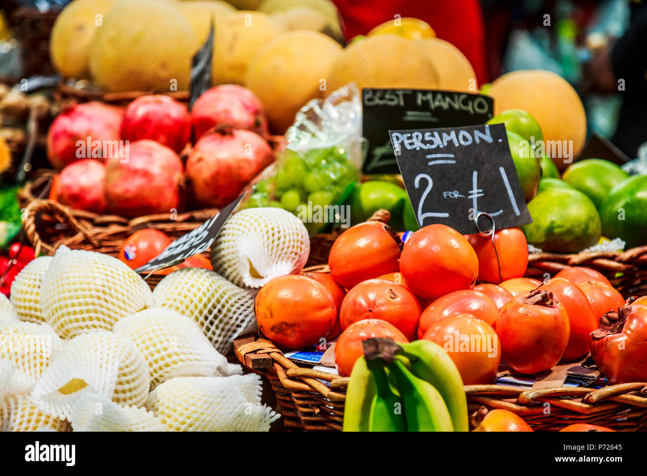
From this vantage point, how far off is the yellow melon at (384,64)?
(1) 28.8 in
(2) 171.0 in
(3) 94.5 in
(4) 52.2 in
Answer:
4
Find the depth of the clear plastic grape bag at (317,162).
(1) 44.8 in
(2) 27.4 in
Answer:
1
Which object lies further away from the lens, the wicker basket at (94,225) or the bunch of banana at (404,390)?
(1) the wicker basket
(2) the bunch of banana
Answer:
1
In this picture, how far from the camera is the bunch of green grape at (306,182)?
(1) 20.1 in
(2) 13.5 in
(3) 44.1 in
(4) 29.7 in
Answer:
3
